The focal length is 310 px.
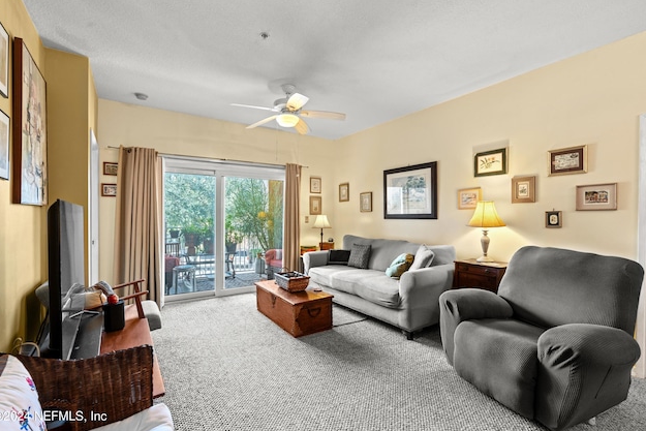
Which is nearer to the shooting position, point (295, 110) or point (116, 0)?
point (116, 0)

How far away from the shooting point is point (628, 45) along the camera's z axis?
8.08 feet

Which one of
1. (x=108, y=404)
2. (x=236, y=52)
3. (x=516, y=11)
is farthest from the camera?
(x=236, y=52)

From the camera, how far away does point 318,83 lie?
3.31m

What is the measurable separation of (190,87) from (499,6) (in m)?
3.02

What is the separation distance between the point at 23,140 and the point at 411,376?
3.12 m

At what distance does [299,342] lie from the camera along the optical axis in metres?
2.95

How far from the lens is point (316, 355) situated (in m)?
2.69

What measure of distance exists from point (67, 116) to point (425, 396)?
3678 mm

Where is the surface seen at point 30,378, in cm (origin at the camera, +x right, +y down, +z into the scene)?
(-96, 54, 101)

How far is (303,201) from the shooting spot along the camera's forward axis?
550cm

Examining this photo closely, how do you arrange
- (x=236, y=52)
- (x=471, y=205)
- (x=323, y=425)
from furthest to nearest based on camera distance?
(x=471, y=205), (x=236, y=52), (x=323, y=425)

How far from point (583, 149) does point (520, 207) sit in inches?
28.3

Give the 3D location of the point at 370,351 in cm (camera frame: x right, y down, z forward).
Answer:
(42, 122, 275)

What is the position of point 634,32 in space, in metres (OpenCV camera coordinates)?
(2.43, -1.43, 2.40)

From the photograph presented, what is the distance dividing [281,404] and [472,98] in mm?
3661

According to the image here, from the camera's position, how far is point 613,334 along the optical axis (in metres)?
1.69

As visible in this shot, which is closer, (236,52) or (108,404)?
(108,404)

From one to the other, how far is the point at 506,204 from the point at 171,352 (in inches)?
142

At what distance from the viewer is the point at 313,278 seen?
4441mm

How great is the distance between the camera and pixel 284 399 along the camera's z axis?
205 centimetres

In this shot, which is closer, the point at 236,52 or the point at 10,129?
the point at 10,129

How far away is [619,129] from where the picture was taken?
99.2 inches
